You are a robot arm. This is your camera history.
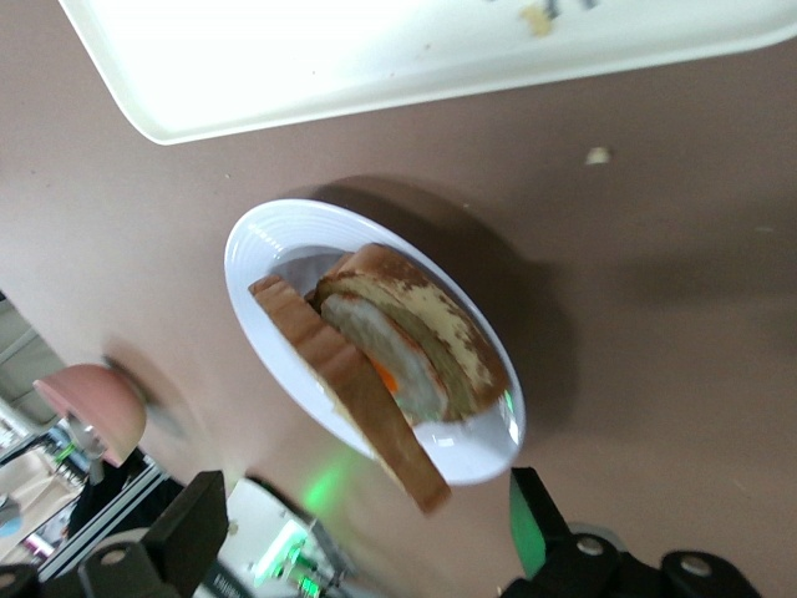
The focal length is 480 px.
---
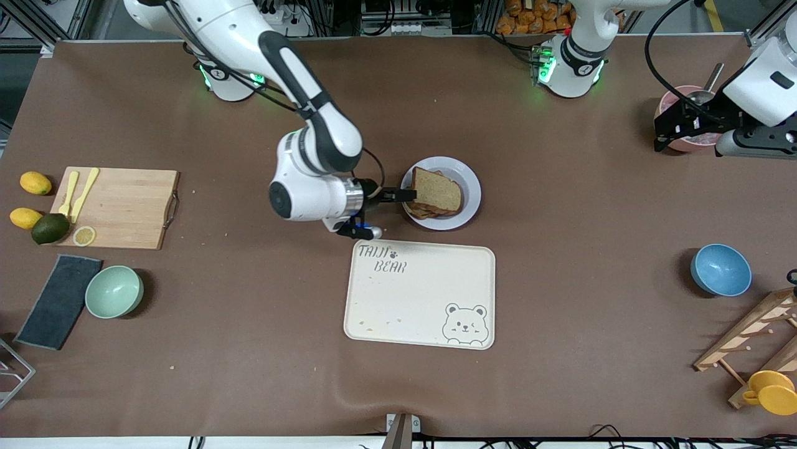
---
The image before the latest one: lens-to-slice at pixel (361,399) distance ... 0.21 m
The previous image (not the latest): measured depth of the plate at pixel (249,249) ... 0.30 m
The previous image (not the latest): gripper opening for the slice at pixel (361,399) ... 0.02 m
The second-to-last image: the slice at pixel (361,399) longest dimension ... 0.15 m
